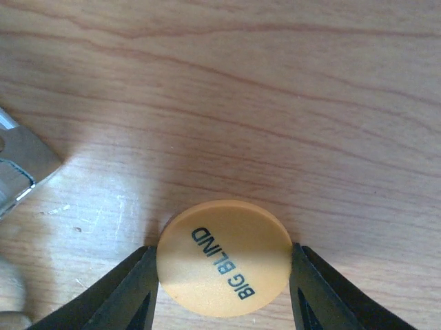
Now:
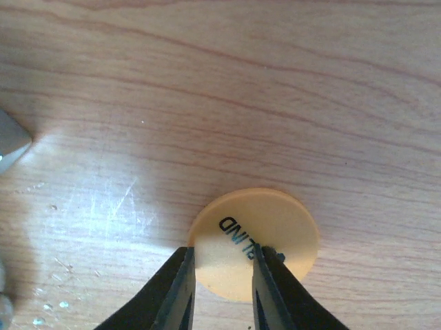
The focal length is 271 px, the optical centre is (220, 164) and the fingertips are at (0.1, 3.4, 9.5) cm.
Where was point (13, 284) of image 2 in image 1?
[33, 303]
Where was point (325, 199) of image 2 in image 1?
[351, 227]
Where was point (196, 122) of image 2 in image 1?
[226, 149]
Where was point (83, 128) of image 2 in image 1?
[113, 153]
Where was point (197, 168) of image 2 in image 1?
[222, 194]
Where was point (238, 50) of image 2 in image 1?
[272, 79]
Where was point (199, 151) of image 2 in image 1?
[227, 178]
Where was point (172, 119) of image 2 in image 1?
[202, 146]
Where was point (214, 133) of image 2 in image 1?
[244, 160]
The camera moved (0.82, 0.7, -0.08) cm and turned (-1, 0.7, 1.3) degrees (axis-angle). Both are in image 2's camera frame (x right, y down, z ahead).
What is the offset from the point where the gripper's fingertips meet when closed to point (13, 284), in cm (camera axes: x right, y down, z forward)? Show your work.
Match in image 1: (33, 303)
Lens distortion: small
Without the rotation = (33, 303) rotated by (1, -0.7, -1.3) degrees = (33, 302)
Shift in x = 33 - 13 = 20 px
Pixels from centre = 33 - 220 = -187 px
Depth = (focal length · move right - pixels from centre · move ahead) / shift = (271 · 0.82 - (-187) · (-0.08)) / 20 = (222.22 - 14.96) / 20 = 207.26 / 20 = 10.4 cm
Right of the camera = (x - centre x) · depth / focal length = (13 - 220) · 10.4 / 271 = -7.9 cm
Down from the camera = (y - centre y) · depth / focal length = (284 - 164) · 10.4 / 271 = 4.6 cm
Offset = (right, down, depth) - fingertips = (-7.9, 4.6, 10.4) - (0.1, 3.4, 9.5) = (-8.0, 1.2, 0.9) cm
Is that point where the fingertips would close? no
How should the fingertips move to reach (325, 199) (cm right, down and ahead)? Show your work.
Match in image 1: (351, 227)
Lens distortion: small
Without the rotation = (351, 227) rotated by (1, -0.7, -1.3) degrees = (348, 219)
Shift in x = 348 - 325 = 23 px
Pixels from centre = 348 - 220 = 128 px
Depth = (focal length · move right - pixels from centre · move ahead) / shift = (271 · 0.82 - 128 · (-0.08)) / 23 = (222.22 - (-10.24)) / 23 = 232.46 / 23 = 10.1 cm
Right of the camera = (x - centre x) · depth / focal length = (325 - 220) · 10.1 / 271 = 3.9 cm
Down from the camera = (y - centre y) · depth / focal length = (199 - 164) · 10.1 / 271 = 1.3 cm
Offset = (right, down, depth) - fingertips = (3.9, 1.3, 10.1) - (0.1, 3.4, 9.5) = (3.8, -2.1, 0.6) cm
Is that point where the fingertips would close? maybe
